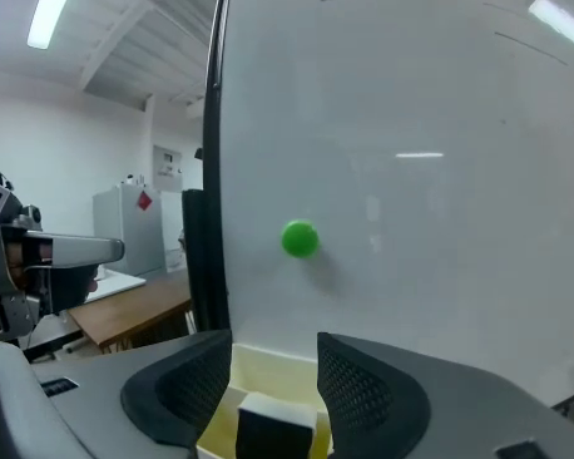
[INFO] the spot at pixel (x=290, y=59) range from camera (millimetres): 155
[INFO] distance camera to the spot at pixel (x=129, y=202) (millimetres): 1633
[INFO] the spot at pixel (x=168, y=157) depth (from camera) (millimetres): 2551
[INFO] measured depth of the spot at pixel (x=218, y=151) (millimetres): 180
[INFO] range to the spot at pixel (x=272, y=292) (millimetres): 173
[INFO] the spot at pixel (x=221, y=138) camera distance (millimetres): 179
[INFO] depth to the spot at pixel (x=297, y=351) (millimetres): 169
